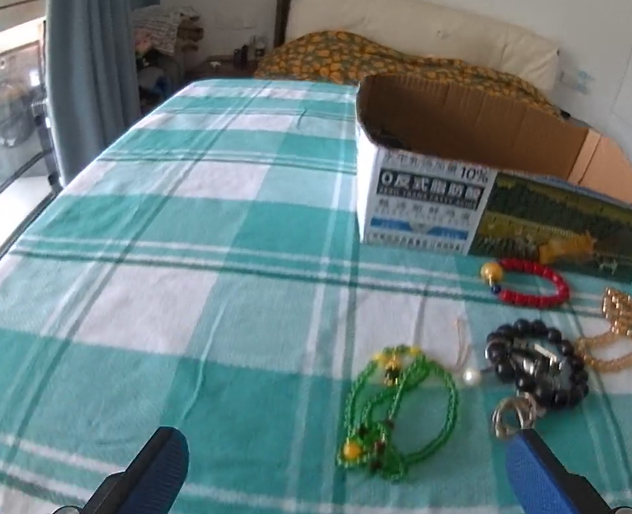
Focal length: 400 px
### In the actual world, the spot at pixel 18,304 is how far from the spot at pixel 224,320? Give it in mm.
approx 162 millimetres

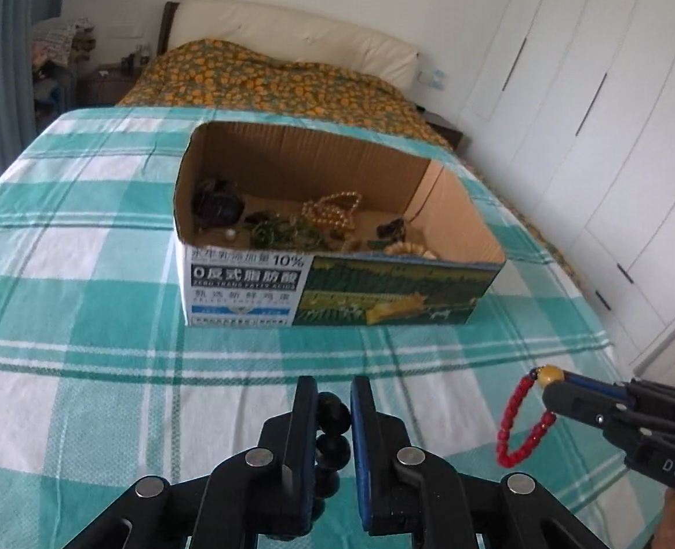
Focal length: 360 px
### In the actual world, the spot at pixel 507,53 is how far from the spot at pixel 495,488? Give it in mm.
approx 3094 millimetres

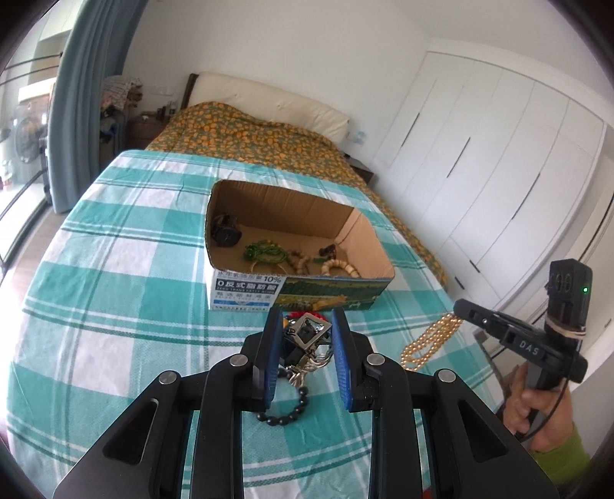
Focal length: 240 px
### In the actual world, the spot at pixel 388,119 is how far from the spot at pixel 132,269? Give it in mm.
approx 3159 millimetres

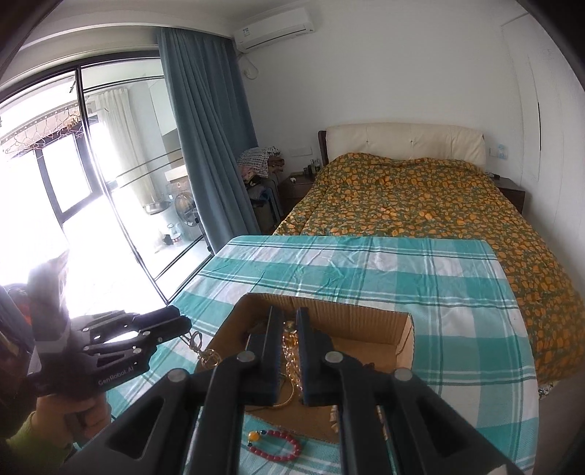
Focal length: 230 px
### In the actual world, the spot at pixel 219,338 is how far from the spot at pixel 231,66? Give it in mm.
approx 2738 millimetres

